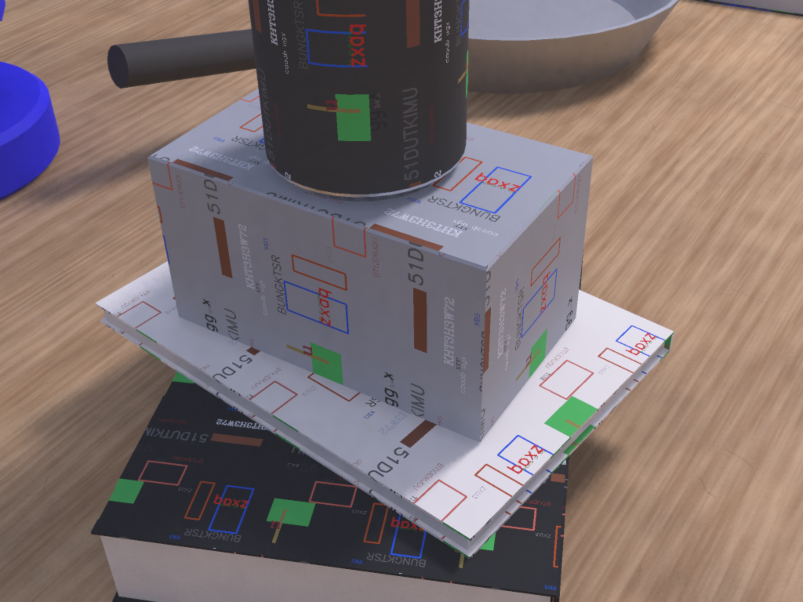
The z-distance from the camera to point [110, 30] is 71.9 centimetres.
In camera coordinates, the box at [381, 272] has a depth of 31.0 centimetres.
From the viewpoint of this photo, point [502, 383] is 32.9 centimetres away.
